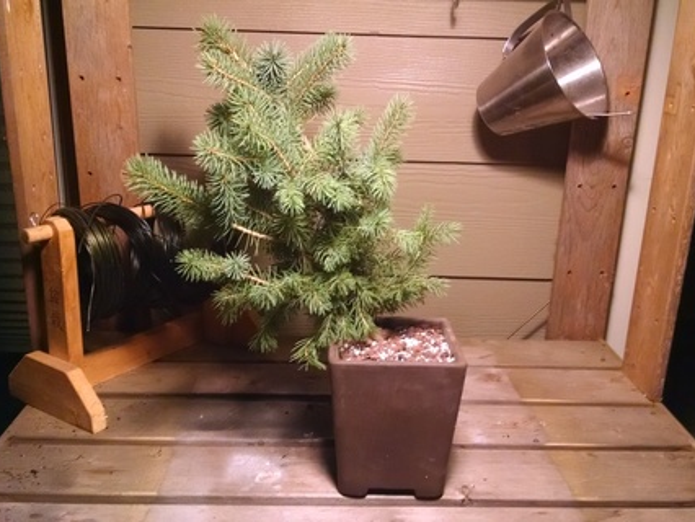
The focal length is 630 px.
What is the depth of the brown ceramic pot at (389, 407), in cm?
80.5
